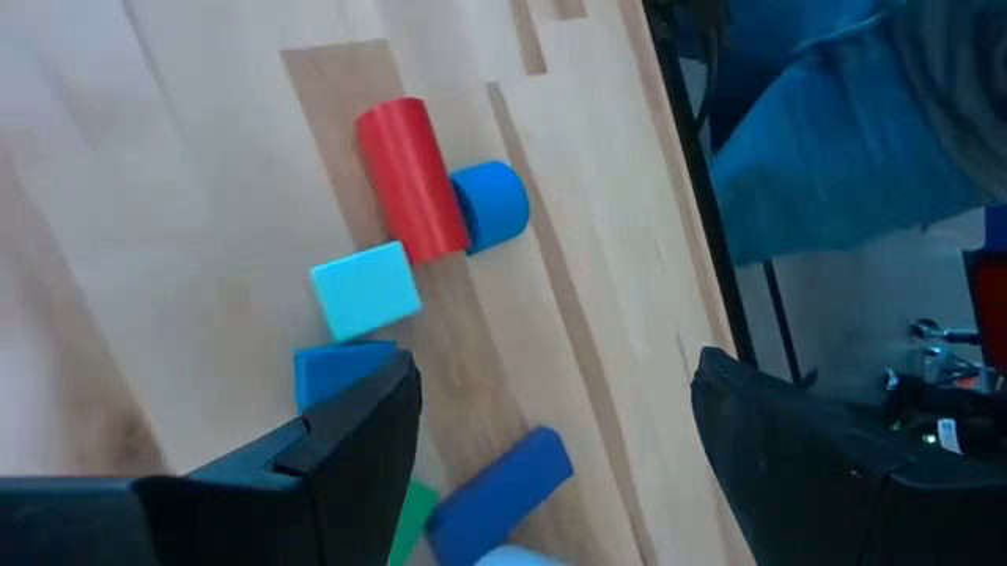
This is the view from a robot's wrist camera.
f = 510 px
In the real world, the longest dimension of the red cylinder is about 2.4 inches.
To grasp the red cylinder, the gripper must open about 1.1 inches.
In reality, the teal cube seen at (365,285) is 1.4 inches wide.
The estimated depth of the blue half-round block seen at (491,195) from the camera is 8.8 inches.
